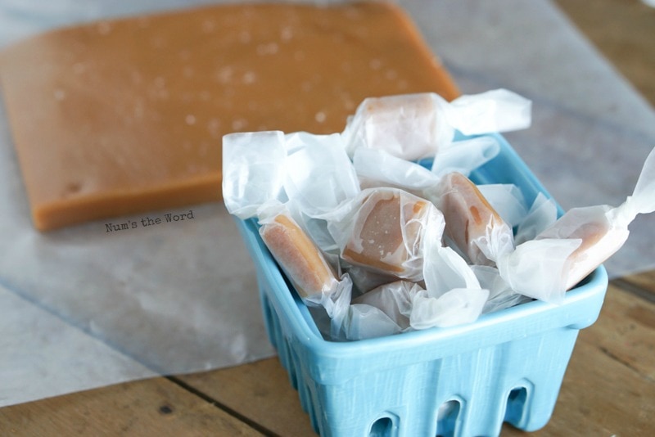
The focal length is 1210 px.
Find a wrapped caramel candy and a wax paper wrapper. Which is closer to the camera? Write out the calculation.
Wrapped caramel candy: at (386, 231), depth ≈ 44.7 cm
Wax paper wrapper: at (431, 120), depth ≈ 50.0 cm
Comparison: 44.7 < 50.0
Closer to the camera: wrapped caramel candy
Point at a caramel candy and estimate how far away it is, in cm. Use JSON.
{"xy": [472, 221], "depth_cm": 45.2}
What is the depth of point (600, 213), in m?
0.437
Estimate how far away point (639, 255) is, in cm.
58.2
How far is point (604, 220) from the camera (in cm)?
43.5
